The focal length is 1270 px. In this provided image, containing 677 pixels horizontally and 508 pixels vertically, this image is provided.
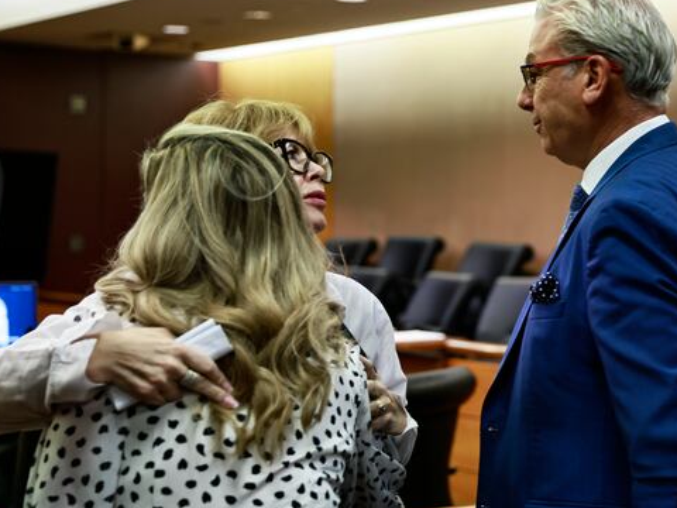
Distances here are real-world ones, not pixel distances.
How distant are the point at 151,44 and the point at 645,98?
41.1ft

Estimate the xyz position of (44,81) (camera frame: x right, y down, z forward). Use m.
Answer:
(-3.34, -1.96, 14.47)

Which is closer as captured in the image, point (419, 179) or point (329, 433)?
point (329, 433)

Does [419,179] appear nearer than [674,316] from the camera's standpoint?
No

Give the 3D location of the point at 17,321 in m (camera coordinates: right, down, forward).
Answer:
(-1.21, 0.25, 4.82)

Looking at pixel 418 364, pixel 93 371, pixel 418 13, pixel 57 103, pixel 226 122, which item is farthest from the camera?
pixel 57 103

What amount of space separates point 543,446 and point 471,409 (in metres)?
3.57

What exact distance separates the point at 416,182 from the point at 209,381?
1133 centimetres

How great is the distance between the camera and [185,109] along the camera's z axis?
1557 centimetres

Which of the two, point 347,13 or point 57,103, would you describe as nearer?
point 347,13

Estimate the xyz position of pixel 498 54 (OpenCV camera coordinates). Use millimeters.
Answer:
(1503, -1874, 11882)

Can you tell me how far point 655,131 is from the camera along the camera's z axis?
1927 millimetres

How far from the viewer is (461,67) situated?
12278 mm

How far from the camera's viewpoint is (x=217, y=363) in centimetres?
155

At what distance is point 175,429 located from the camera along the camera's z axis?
5.02 ft

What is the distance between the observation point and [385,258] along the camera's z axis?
11963 millimetres

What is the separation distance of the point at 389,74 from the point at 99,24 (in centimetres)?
297

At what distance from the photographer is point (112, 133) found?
49.0 ft

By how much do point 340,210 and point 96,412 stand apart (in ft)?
39.9

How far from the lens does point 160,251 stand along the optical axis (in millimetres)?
1587

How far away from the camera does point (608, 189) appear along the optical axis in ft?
6.04

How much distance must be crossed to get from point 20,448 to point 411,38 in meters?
10.1

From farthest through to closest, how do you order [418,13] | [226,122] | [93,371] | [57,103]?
[57,103] → [418,13] → [226,122] → [93,371]
